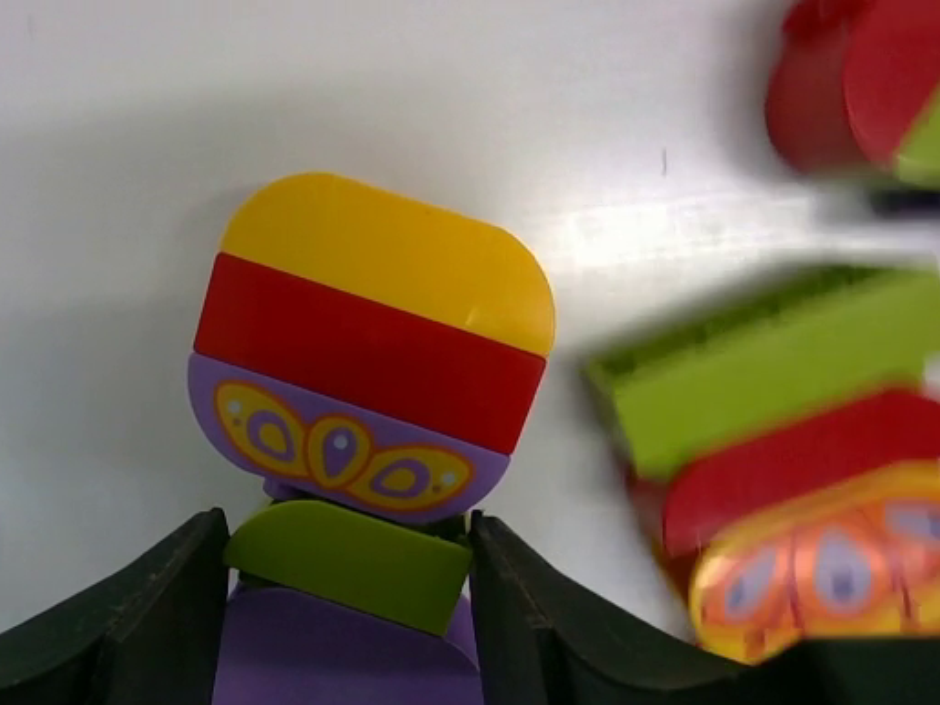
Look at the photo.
(1) real length of the lime green lego at x=396, y=574?
Solution: 4.4 centimetres
(2) I'd like to know the width of the lime green lego at x=396, y=574.
Solution: 1.8 centimetres
(3) What's the range from the camera to the purple block at x=360, y=698?
Solution: 14.3 centimetres
(4) Camera distance of the lime green lego at x=396, y=574?
Solution: 13.6 centimetres
